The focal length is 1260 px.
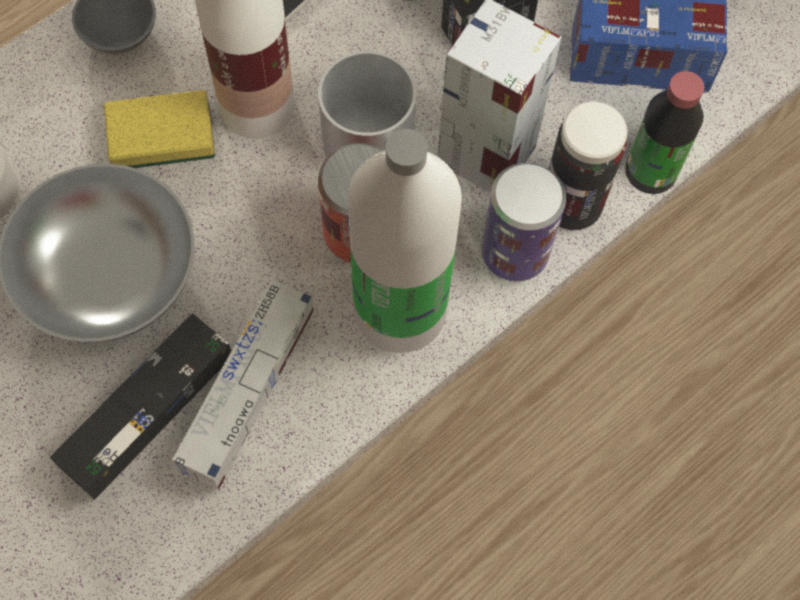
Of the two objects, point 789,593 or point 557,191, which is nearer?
point 557,191

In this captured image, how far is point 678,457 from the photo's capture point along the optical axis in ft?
6.823

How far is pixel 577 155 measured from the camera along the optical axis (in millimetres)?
1092

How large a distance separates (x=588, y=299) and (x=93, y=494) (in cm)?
124.9

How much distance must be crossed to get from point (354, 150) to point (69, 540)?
425 mm

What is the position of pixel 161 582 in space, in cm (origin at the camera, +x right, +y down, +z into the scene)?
(-20.6, 24.4, 108.7)

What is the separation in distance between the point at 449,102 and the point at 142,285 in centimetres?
33.6

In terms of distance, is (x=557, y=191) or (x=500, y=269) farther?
(x=500, y=269)

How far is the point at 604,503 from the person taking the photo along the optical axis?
2049 mm

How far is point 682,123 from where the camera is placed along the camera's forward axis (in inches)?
44.23

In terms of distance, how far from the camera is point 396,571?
2.002m

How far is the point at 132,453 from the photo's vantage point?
111.4cm

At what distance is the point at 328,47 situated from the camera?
4.252 feet

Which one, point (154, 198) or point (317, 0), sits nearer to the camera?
point (154, 198)

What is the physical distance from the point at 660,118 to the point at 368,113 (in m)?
0.298

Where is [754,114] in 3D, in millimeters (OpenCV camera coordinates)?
(359, -188, 1273)

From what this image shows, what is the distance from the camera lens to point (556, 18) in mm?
1314
